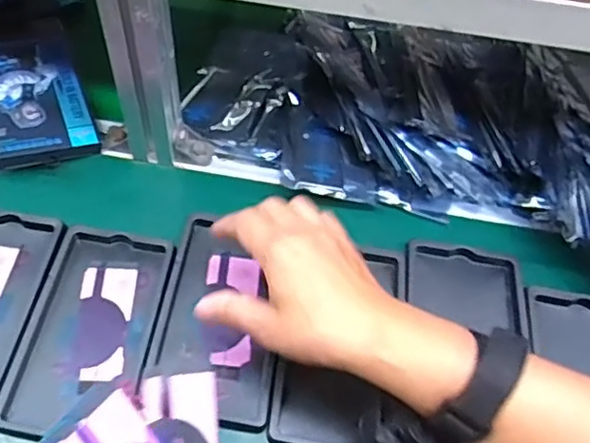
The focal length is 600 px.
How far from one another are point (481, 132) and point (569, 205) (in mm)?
95

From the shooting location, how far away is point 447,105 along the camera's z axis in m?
0.554

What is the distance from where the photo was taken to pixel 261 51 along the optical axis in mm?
607

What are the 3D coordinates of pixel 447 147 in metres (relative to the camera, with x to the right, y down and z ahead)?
(0.137, -0.069, 0.548)

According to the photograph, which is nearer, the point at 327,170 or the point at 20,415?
the point at 20,415

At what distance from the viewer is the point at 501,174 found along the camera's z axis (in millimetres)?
552

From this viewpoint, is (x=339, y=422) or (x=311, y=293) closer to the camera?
(x=311, y=293)

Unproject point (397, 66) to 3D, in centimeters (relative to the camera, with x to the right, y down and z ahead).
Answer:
(9.8, -15.1, 56.8)

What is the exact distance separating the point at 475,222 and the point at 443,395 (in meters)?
0.244

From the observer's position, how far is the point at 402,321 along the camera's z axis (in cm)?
37.2

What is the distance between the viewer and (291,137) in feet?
1.785

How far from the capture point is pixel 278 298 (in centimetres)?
37.6

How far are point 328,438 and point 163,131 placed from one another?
10.67 inches

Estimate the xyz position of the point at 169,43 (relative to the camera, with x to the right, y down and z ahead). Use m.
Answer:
(-0.101, -0.144, 0.460)

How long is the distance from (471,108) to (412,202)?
106mm

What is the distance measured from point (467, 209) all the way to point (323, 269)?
0.820 feet

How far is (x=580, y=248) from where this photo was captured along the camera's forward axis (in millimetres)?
509

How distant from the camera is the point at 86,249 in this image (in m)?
0.497

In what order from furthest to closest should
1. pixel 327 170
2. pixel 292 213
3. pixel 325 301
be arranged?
pixel 327 170, pixel 292 213, pixel 325 301

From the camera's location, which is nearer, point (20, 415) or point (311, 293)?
point (311, 293)

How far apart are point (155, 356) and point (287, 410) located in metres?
0.103

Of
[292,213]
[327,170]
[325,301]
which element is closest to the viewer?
[325,301]

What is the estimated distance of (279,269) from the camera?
0.372 m
